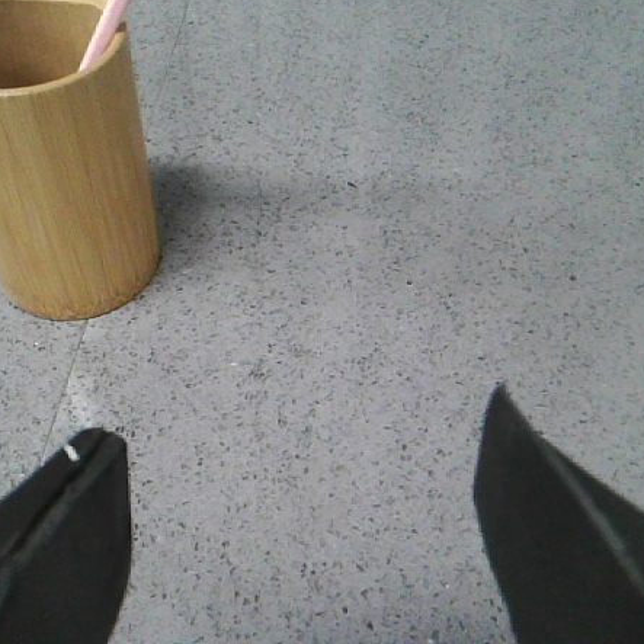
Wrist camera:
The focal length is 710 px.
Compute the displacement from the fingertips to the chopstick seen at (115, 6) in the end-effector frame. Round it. Left: 7 cm; up: 7 cm; forward: 18 cm.
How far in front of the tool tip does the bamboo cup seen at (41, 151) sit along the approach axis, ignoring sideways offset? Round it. Roughly 16 cm.
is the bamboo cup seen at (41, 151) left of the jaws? Yes.
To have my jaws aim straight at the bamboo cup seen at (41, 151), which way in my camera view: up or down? Up.
